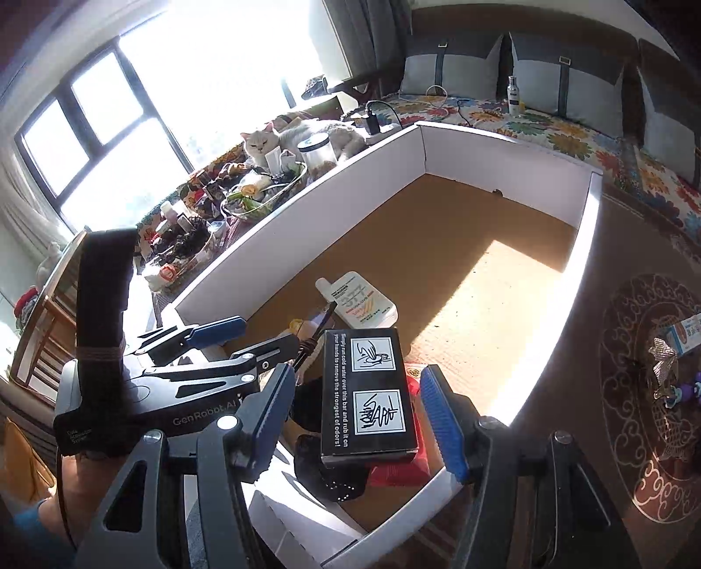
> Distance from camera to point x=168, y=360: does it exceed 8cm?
Yep
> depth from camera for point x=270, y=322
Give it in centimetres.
33.5cm
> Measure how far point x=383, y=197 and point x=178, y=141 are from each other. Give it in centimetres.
295.6cm
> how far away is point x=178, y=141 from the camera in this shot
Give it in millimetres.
2044mm
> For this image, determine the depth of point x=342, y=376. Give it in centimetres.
17.3cm
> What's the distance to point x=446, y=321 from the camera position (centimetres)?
26.9cm
